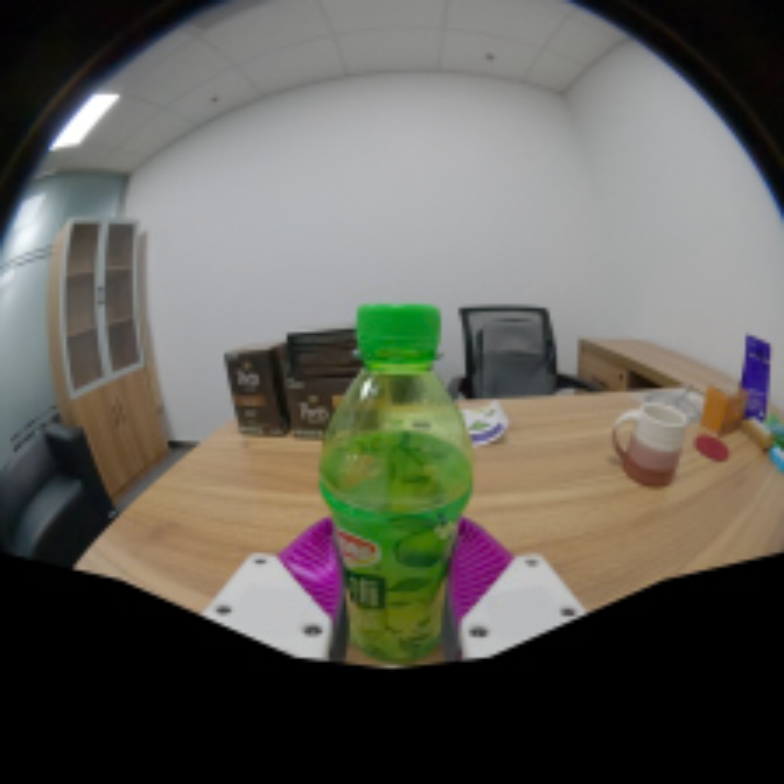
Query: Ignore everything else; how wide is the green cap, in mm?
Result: 24 mm
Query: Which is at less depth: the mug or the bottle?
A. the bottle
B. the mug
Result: A. the bottle
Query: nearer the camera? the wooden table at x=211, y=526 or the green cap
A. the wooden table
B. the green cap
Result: B. the green cap
